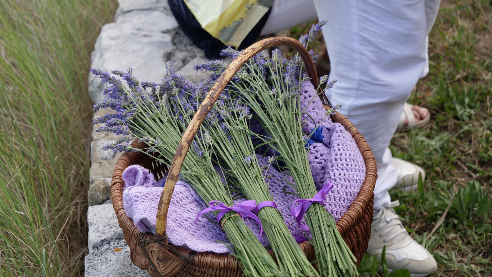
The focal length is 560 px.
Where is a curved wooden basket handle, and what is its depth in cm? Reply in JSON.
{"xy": [207, 109], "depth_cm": 75.6}
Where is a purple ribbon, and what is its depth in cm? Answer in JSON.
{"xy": [236, 208], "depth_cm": 79.3}
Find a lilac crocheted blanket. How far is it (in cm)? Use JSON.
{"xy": [207, 232], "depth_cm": 82.4}
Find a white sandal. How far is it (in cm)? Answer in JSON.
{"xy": [411, 119], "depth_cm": 153.9}
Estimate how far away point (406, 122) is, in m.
1.54
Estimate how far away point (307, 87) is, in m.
1.00
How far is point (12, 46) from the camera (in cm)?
140.9
